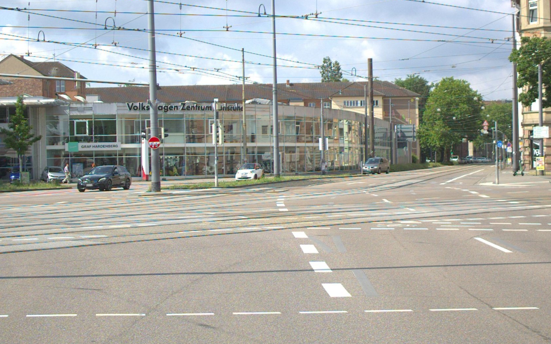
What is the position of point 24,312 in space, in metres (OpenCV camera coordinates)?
(-2.62, 1.47, 11.78)

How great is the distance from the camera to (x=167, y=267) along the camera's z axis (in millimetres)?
16844

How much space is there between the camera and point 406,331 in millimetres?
10618

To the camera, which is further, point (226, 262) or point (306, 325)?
point (226, 262)

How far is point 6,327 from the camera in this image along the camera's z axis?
35.3 feet

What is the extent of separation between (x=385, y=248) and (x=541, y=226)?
6.80 metres

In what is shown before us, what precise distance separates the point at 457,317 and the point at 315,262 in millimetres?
6065

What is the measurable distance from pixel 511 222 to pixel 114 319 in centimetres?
1689

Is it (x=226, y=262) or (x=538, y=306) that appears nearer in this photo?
(x=538, y=306)

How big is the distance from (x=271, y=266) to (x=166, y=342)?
23.7ft

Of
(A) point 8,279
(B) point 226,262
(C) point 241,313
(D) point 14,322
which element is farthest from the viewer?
(B) point 226,262

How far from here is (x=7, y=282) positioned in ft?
47.9

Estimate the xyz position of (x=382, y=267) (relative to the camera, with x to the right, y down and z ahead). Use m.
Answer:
(1.62, 1.43, 17.09)

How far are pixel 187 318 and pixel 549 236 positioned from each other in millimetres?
12974

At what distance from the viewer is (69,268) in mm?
16554

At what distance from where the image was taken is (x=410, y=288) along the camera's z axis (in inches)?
562

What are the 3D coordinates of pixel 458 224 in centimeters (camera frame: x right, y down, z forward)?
(416, 119, 2577)

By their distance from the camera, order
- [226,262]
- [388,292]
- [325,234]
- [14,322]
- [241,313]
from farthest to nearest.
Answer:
[325,234] > [226,262] > [388,292] > [241,313] > [14,322]

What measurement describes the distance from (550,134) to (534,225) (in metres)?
52.2

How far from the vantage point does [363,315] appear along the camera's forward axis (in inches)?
467

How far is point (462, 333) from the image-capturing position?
10525 millimetres

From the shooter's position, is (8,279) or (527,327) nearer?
(527,327)

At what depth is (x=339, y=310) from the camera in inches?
481
